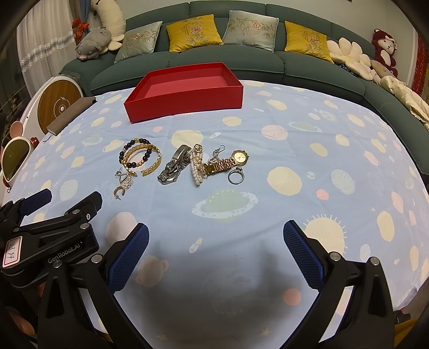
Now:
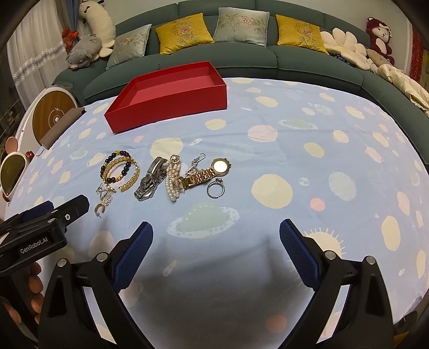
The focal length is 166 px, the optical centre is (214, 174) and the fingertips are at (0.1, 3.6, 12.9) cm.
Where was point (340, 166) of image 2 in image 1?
[341, 165]
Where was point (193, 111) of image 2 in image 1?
[210, 108]
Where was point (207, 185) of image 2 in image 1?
[228, 172]
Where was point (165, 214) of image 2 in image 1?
[189, 197]
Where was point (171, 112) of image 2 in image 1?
[188, 107]
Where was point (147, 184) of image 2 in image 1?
[171, 169]
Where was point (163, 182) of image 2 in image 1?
[186, 168]
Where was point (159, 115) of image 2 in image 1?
[177, 109]
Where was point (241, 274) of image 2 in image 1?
[261, 250]
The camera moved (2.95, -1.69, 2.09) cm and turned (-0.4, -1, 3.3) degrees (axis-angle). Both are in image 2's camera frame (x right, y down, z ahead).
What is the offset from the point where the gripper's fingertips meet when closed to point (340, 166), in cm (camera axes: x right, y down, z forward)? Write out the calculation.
In image 1: (341, 165)
Lens distortion: too large to triangulate
Depth ≈ 18.9 cm
Right of the camera ≈ 18.2 cm
Down from the camera ≈ -1.1 cm
Offset = (right, down, depth) - fingertips = (18.2, -1.1, 18.9) - (0.1, 3.6, 12.9) = (18.1, -4.7, 6.0) cm
Between the fingers? no
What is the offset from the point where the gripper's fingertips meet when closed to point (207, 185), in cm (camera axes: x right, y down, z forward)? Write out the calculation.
In image 1: (228, 172)
Lens distortion: small
With the camera's turn undone = (228, 172) rotated by (0.4, 1, -3.3) degrees = (231, 170)
Shift in x = 231 - 207 = 24 px
Pixels from centre = 231 - 214 = 17 px
Depth = (focal length * move right - pixels from centre * move ahead) / shift = (166 * 2.95 - 17 * 2.09) / 24 = (489.7 - 35.53) / 24 = 454.17 / 24 = 18.9 cm
Right of the camera = (x - centre x) * depth / focal length = (207 - 214) * 18.9 / 166 = -0.8 cm
Down from the camera = (y - centre y) * depth / focal length = (185 - 174) * 18.9 / 166 = 1.3 cm
Offset = (right, down, depth) - fingertips = (-0.8, 1.3, 18.9) - (0.1, 3.6, 12.9) = (-0.9, -2.3, 6.0) cm
Between the fingers? no
